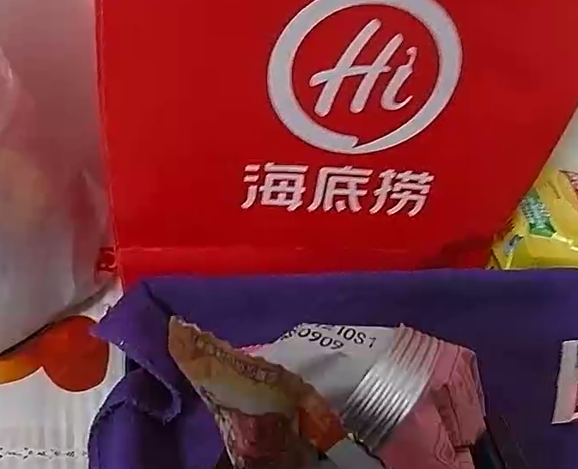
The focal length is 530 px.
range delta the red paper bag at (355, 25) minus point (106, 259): -10.9 cm
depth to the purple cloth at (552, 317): 31.7 cm
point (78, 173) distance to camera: 28.2 cm
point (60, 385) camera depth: 25.4 cm
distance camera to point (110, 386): 25.9 cm
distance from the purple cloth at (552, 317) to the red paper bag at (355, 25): 23.5 cm
